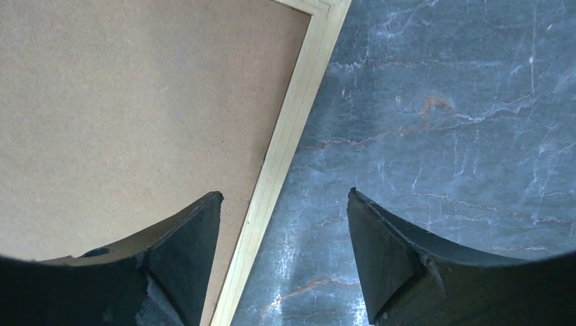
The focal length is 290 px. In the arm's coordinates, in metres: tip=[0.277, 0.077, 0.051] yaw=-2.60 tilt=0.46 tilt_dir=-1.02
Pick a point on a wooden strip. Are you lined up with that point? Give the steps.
Wooden strip: pixel (276, 156)
Going straight down, the gripper lands at: (284, 162)
Error right in the picture: about -0.005 m
Error up in the picture: about 0.004 m
Picture right, in the arm's axes = (cos(yaw), sin(yaw)) = (cos(-2.60), sin(-2.60)) = (-0.857, -0.516)
Picture up, in the arm's axes = (-sin(yaw), cos(yaw)) = (0.516, -0.857)
Move = error right * picture right + error up * picture up = -0.005 * (-0.857, -0.516) + 0.004 * (0.516, -0.857) = (0.006, -0.001) m
Target = tip + move = (0.277, 0.077) + (0.006, -0.001) = (0.283, 0.076) m
Distance to move = sqrt(0.006^2 + (-0.001)^2) = 0.006 m
Lined up (within 0.02 m)? 0.006 < 0.02, so yes
